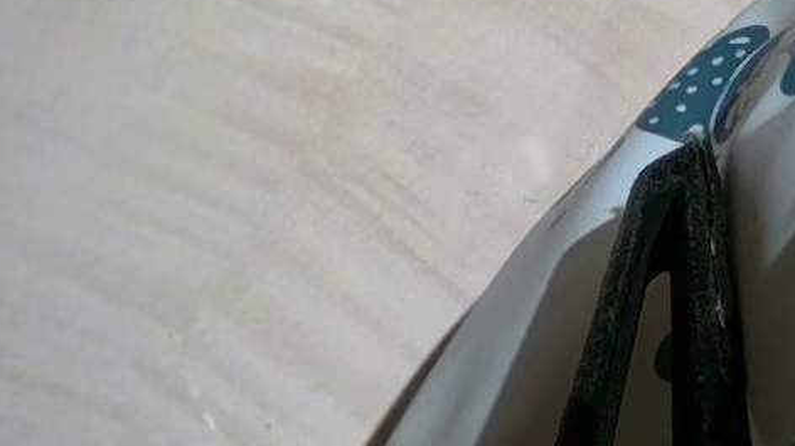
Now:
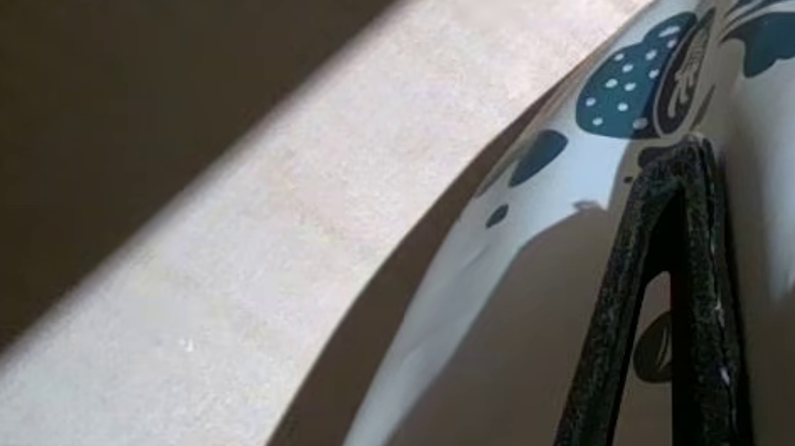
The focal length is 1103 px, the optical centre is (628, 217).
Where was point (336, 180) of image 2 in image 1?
out of view
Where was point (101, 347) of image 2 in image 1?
out of view
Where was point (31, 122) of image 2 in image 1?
out of view
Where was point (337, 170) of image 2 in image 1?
out of view
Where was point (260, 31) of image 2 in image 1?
out of view
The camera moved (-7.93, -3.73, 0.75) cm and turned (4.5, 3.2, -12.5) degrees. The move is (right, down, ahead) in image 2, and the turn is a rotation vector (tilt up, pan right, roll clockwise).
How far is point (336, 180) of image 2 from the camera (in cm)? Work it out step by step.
Match in image 1: out of view, so can't triangulate
Depth by eye ≈ 20.4 cm
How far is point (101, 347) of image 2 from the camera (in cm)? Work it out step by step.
Match in image 1: out of view, so can't triangulate
Depth by eye ≈ 17.8 cm
